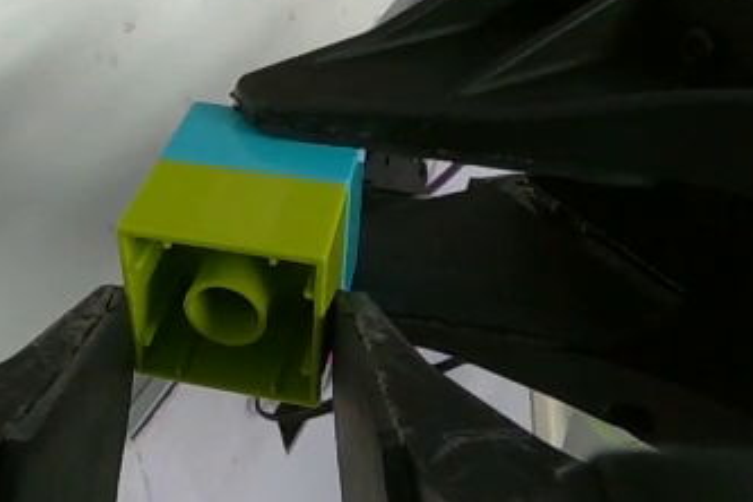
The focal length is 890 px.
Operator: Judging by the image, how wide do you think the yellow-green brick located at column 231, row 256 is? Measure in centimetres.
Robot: 3.3 cm
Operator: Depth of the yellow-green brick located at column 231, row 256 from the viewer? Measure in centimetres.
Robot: 14.1 cm
